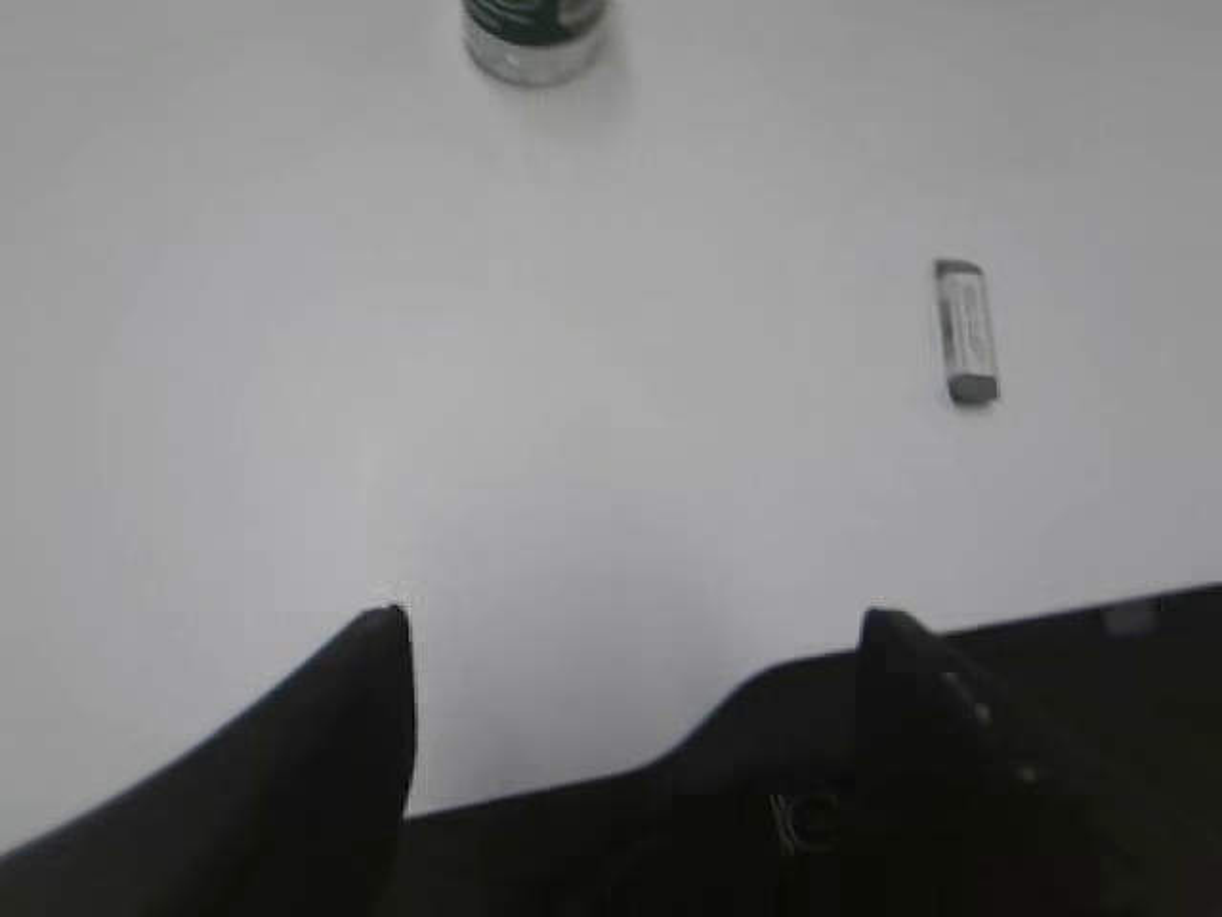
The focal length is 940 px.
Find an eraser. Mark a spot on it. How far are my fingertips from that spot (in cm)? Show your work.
Where the fingertips would meet: at (632, 703), depth ≈ 12.0 cm
Eraser: at (969, 331), depth ≈ 36.2 cm
Ahead = object depth − fingertip depth = 36.2 − 12.0 = 24.2 cm
Right of the fingertips ≈ 13.4 cm
Down from the fingertips ≈ -7.2 cm
Distance = √(ahead² + right² + down²) = √(24.2² + 13.4² + (-7.2)²) = 28.6 cm
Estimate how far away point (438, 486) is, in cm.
32.2
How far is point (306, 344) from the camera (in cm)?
33.5
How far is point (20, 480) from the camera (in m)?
0.306
